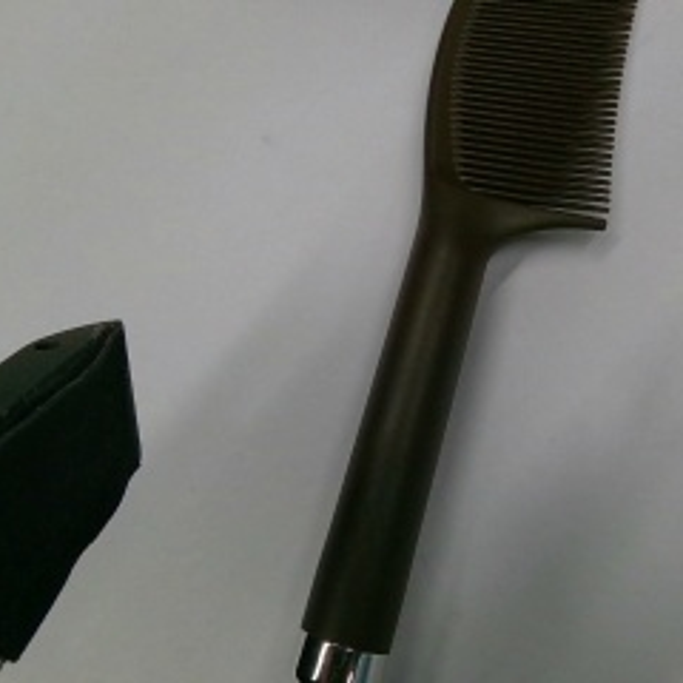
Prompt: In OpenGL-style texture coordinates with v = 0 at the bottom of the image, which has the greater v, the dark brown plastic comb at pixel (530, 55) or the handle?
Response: the dark brown plastic comb

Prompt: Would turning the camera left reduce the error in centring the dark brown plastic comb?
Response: no

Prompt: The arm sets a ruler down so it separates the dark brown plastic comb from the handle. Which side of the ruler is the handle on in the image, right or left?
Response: left

